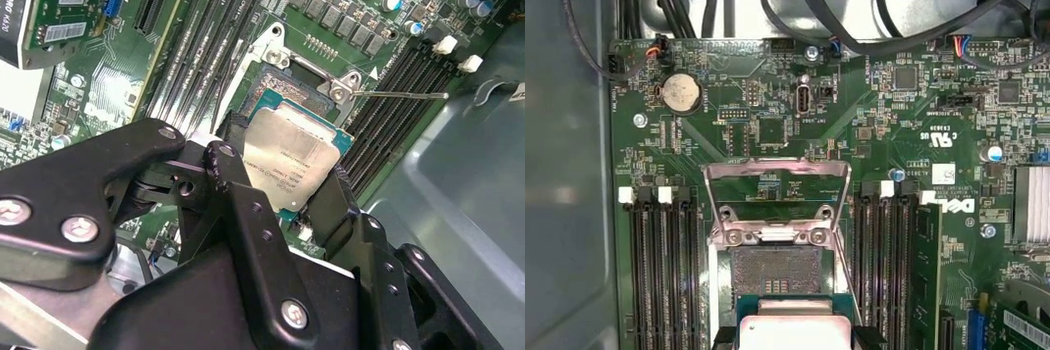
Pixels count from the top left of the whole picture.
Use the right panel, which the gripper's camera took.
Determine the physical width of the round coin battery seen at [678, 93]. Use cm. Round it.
approx. 2 cm
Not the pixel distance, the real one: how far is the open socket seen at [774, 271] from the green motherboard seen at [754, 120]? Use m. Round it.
approx. 0.09 m
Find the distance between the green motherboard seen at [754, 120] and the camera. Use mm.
approx. 218 mm
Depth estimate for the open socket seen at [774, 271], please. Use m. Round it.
approx. 0.22 m
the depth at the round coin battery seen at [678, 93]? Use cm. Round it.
approx. 21 cm
